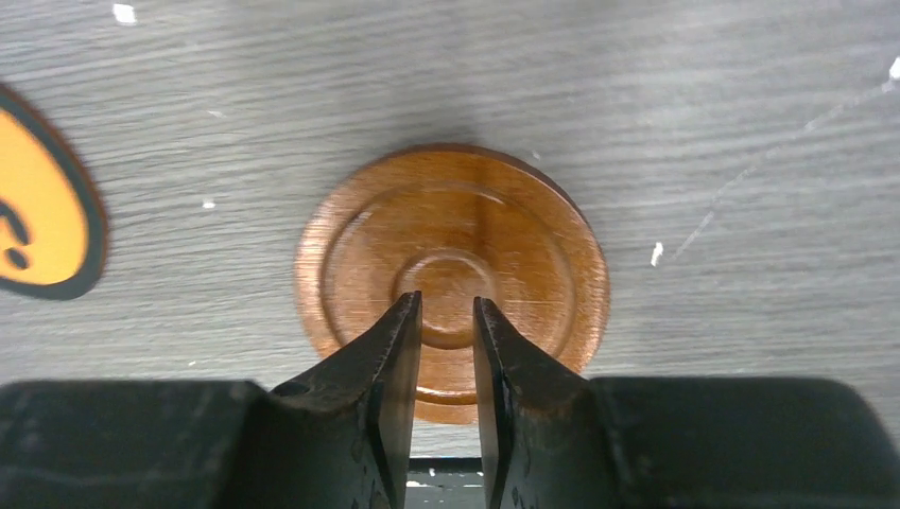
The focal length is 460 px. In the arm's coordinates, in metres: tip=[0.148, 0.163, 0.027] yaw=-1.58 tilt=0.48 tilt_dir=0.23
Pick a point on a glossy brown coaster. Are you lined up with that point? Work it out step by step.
Glossy brown coaster: pixel (448, 223)
Where the gripper would land: (447, 292)
Gap right in the picture: about 0.000 m
Gap up in the picture: about 0.026 m
Picture right, in the arm's axes = (cos(yaw), sin(yaw)) = (cos(-1.58), sin(-1.58)) = (-0.009, -1.000)
Picture up, in the arm's axes = (-sin(yaw), cos(yaw)) = (1.000, -0.009)
Move = gap right * picture right + gap up * picture up = 0.000 * (-0.009, -1.000) + 0.026 * (1.000, -0.009) = (0.026, 0.000) m
Target = tip + move = (0.148, 0.163) + (0.026, 0.000) = (0.174, 0.163) m
Length of the move = sqrt(0.026^2 + 0.000^2) = 0.026 m
Lined up (within 0.02 m)? 0.026 >= 0.02, so no
